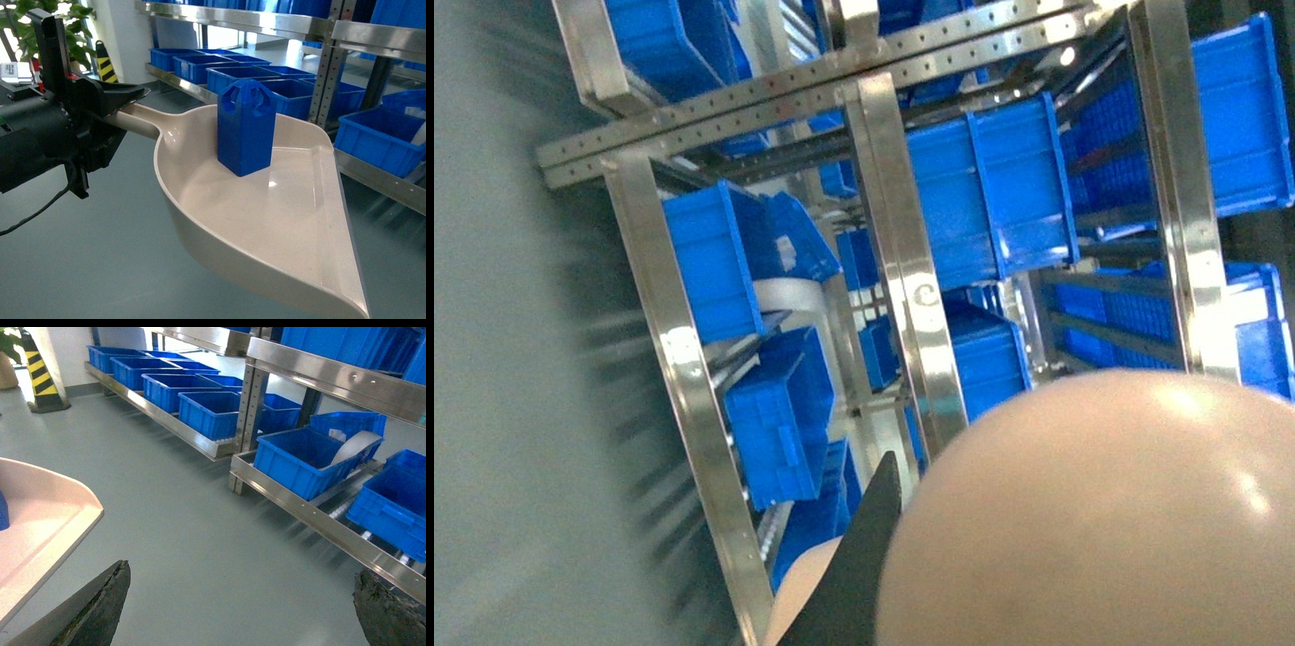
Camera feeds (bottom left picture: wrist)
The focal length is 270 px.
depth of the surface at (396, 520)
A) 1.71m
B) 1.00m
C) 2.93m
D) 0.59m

B) 1.00m

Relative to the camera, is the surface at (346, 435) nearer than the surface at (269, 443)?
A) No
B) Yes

A) No

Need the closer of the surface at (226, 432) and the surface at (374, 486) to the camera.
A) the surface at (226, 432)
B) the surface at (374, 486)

B) the surface at (374, 486)

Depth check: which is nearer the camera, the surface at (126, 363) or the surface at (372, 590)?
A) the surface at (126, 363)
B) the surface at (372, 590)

B) the surface at (372, 590)

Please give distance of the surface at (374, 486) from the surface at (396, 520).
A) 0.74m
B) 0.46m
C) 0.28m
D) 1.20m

C) 0.28m

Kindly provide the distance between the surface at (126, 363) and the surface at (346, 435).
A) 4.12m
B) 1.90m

B) 1.90m

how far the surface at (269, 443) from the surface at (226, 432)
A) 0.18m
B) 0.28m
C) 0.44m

C) 0.44m

